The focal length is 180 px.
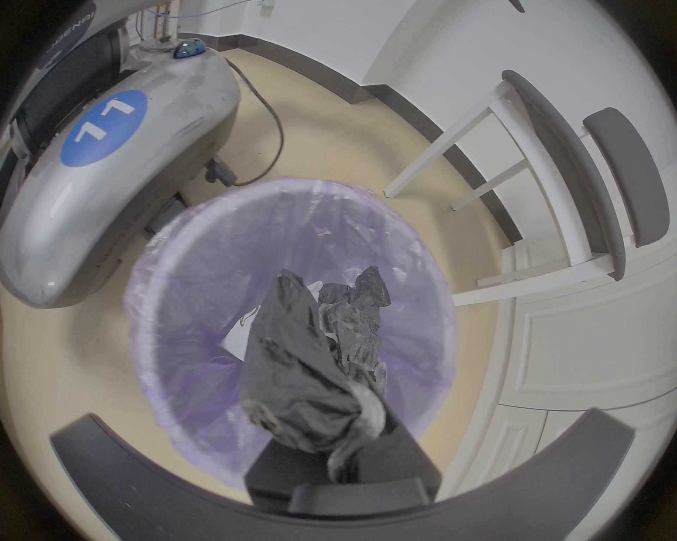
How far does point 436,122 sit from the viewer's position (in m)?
0.687

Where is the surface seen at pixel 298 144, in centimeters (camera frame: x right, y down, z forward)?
(-11.1, -35.4, 44.4)

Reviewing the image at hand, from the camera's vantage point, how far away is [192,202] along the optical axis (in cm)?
30.6

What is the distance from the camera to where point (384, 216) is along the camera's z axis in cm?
15.3

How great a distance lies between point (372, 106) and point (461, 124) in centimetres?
66.8

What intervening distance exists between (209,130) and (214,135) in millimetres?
14

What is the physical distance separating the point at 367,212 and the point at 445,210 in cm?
67.3

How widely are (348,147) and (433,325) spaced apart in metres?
0.580

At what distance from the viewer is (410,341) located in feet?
0.533

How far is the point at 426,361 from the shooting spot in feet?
0.472

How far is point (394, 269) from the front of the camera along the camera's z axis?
173 mm

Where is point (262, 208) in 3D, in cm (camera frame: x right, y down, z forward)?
(-5.3, -4.3, 11.8)

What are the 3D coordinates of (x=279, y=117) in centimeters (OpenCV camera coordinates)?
(-18.2, -47.5, 44.8)

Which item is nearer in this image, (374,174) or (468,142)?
(374,174)

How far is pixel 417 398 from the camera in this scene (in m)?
0.126

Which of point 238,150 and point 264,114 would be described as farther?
point 264,114

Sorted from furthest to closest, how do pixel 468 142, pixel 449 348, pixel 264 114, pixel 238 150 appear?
pixel 468 142, pixel 264 114, pixel 238 150, pixel 449 348

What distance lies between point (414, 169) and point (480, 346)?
25.76 inches

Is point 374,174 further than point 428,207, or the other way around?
point 428,207

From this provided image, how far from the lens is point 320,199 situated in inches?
5.46

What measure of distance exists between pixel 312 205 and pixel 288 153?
15.56 inches

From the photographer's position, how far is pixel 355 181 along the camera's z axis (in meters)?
0.486

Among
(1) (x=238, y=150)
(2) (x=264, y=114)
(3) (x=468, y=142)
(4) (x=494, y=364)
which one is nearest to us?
(1) (x=238, y=150)
